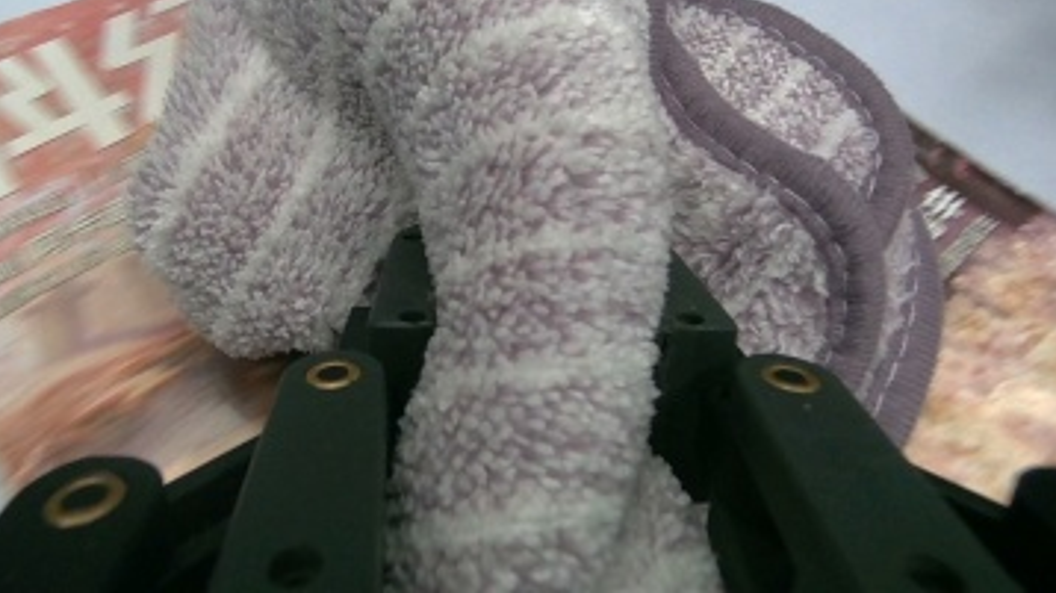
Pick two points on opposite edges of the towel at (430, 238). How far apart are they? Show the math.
Actual span: about 12.9 cm
Endpoints: (137, 238), (924, 238)
Apparent span = 924 - 137 = 787 px
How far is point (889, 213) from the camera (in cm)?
10.4
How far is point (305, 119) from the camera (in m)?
0.09
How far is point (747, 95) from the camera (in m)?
0.12
